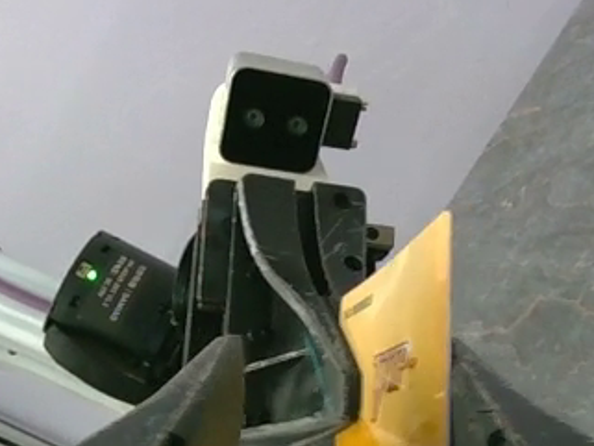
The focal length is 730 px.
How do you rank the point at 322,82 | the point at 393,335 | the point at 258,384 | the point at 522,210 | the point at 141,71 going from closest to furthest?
the point at 393,335
the point at 258,384
the point at 322,82
the point at 522,210
the point at 141,71

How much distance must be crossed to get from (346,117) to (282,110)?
0.093 feet

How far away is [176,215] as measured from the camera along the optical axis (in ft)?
2.718

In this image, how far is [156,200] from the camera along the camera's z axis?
2.704 ft

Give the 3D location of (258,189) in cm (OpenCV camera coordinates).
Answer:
(-1.4, -1.2, 27.2)

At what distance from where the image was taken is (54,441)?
0.843 m

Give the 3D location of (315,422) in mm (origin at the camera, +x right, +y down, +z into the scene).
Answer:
(5, 55, 196)

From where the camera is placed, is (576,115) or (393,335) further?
(576,115)

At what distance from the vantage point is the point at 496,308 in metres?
0.572

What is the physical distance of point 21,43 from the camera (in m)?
0.781

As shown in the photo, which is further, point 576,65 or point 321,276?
point 576,65

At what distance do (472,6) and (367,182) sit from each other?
231 millimetres

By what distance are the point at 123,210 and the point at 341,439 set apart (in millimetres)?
667

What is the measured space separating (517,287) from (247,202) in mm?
357

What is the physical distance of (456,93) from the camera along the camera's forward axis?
838 millimetres

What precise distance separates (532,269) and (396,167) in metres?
0.315

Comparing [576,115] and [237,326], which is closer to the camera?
[237,326]

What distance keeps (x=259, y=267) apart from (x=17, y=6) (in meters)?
0.641

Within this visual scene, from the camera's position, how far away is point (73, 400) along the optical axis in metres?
0.838

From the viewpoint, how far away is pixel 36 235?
2.674 ft

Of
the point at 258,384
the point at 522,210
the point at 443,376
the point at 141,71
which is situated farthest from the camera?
the point at 141,71

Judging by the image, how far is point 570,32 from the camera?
74.0 cm

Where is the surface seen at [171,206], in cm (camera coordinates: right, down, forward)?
(-13.9, -1.7, 82.6)
